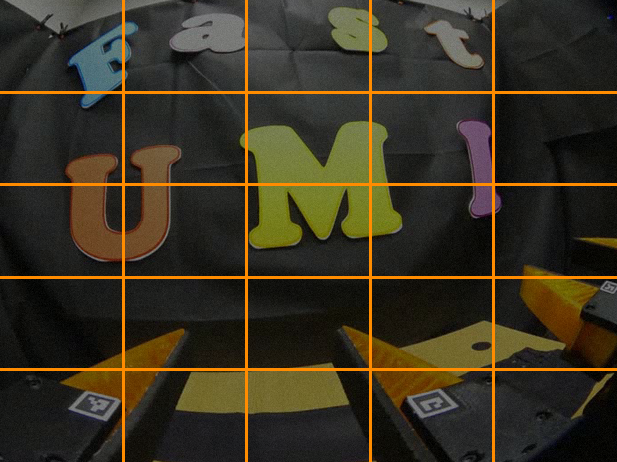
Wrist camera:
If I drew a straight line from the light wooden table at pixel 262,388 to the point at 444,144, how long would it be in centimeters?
74.0
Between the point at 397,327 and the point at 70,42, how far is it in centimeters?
139.9
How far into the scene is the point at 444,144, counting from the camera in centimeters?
62.8
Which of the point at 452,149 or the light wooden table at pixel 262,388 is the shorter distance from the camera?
light wooden table at pixel 262,388
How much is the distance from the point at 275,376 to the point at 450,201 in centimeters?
58.6
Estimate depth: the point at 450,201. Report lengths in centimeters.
61.3
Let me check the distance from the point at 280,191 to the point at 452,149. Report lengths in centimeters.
44.8
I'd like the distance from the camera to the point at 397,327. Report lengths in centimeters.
60.7
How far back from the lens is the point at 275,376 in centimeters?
53.7
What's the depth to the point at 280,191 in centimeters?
55.6
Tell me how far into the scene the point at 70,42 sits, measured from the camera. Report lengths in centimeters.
49.7
